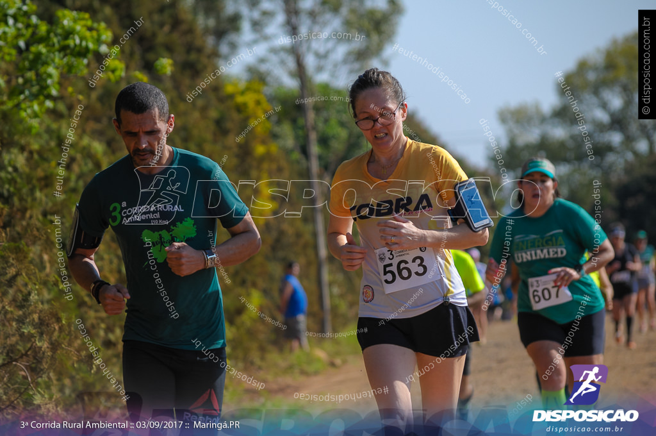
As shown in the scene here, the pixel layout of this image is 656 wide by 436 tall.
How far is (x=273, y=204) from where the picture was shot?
87.0 feet

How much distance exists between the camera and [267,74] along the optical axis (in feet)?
90.4

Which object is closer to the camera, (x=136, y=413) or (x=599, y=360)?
(x=136, y=413)

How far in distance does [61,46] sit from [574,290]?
15.7 feet

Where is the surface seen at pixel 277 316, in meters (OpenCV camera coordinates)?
(-1.05, 2.03, 26.62)

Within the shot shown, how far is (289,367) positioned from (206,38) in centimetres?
838

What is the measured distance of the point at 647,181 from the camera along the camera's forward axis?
230 ft

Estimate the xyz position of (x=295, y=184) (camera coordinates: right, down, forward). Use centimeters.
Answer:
(-83, -83, 3228)

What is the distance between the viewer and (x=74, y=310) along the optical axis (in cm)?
1095

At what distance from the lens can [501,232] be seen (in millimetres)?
10562

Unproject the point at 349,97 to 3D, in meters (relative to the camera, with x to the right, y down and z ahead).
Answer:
(0.12, -0.67, 7.11)

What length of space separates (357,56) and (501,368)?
8.74 m

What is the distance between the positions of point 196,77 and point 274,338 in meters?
5.67

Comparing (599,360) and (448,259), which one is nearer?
(448,259)

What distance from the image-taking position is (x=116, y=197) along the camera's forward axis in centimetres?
660

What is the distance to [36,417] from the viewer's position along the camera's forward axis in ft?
26.7

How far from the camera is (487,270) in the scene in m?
10.5

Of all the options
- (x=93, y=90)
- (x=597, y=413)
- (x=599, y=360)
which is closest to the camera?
(x=597, y=413)

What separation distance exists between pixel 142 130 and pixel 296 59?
21510 millimetres

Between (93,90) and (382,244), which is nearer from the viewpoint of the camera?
(382,244)

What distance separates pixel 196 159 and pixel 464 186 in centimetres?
137

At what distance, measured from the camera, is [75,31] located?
11.0 metres

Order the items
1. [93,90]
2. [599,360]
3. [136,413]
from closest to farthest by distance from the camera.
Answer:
[136,413]
[599,360]
[93,90]
